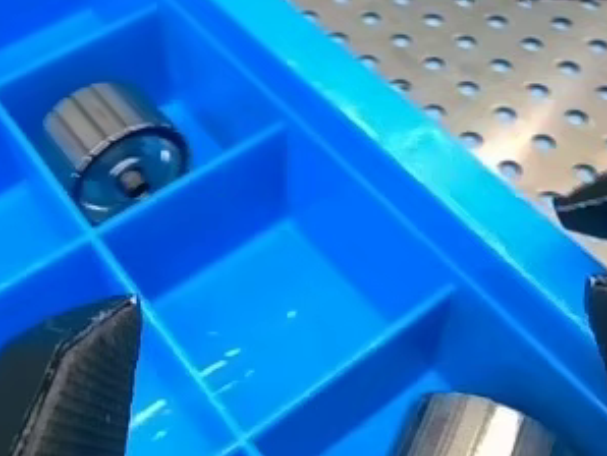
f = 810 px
Checking the spot at pixel 5,363 against the spot at pixel 235,39, the farther from the camera turns out to be the spot at pixel 235,39.
Seen from the camera, the spot at pixel 176,62 lies at a depth of 22.3 cm.
Looking at the spot at pixel 200,35 and the spot at pixel 453,184, the one further back is the spot at pixel 200,35.
The spot at pixel 104,269 is farther from the camera than the spot at pixel 113,448 by 7.7 cm.
